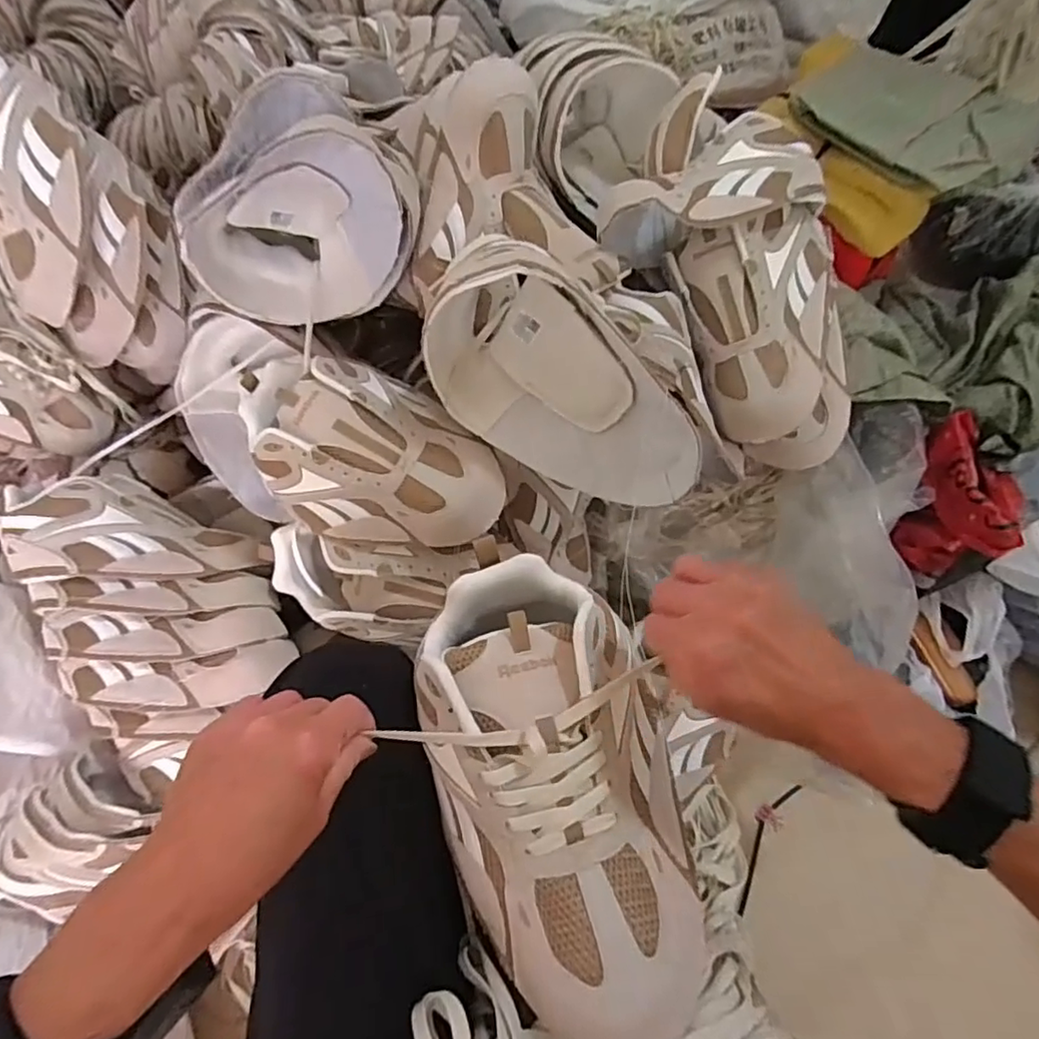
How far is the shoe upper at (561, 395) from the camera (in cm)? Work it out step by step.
Edges: (452, 285), (669, 503)
Physical size ≈ 25.6 cm
Apparent size = sqrt((669 - 452)^2 + (503 - 285)^2) = 308 px
Focal length ≈ 590 px
Depth = focal length * physical size / apparent size = 590 * 25.6 / 308 = 49.0 cm
